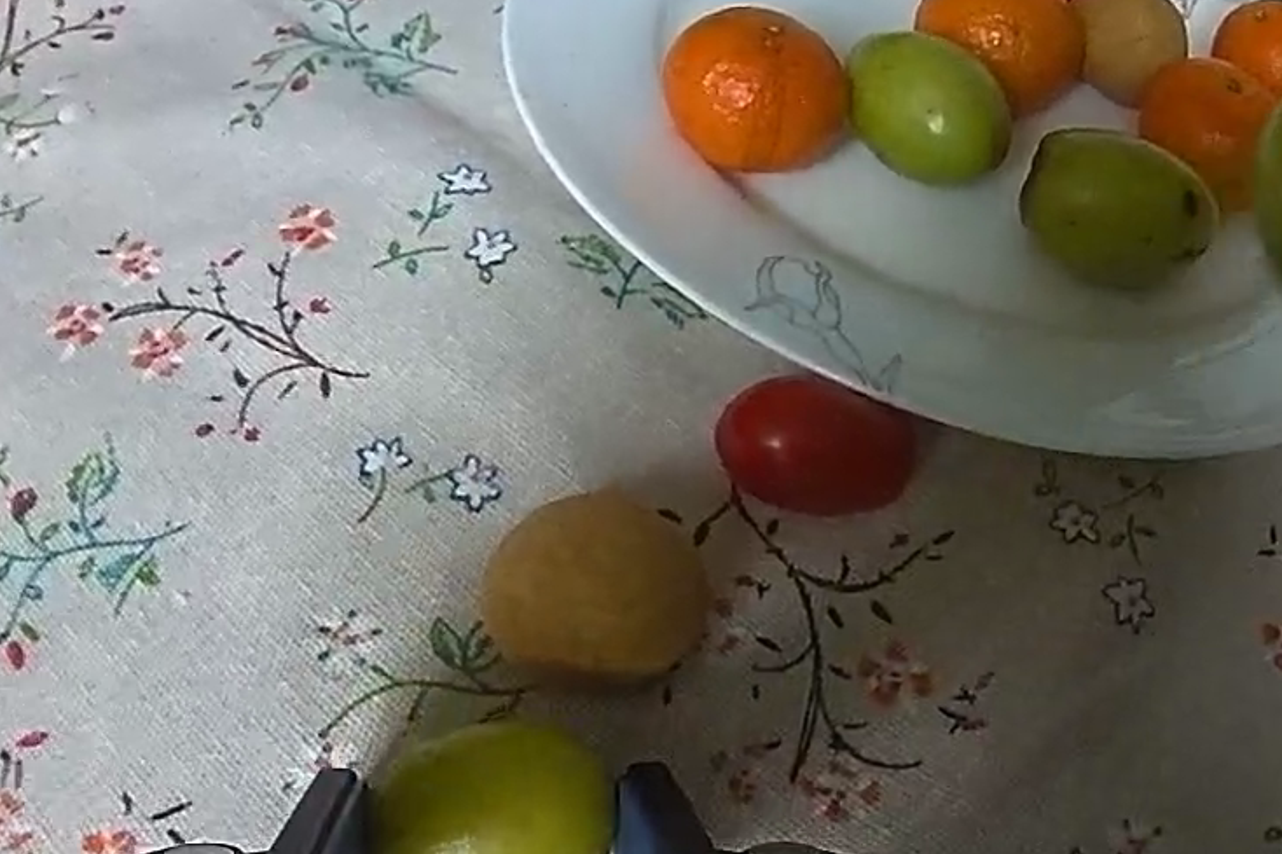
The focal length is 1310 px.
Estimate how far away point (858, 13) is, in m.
0.264
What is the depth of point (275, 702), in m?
0.183
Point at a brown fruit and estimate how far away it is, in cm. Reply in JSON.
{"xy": [592, 591], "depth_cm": 16.7}
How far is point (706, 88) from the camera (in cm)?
21.7
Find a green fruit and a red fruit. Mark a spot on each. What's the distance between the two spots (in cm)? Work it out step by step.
Green fruit: at (496, 812), depth ≈ 14.7 cm
Red fruit: at (811, 446), depth ≈ 18.8 cm
Offset in the image plane ≈ 6.3 cm
Depth offset = 18.8 - 14.7 = 4.1 cm
Total distance = sqrt(offset in the image plane^2 + depth offset^2) = sqrt(6.3^2 + 4.1^2) = 7.5 cm
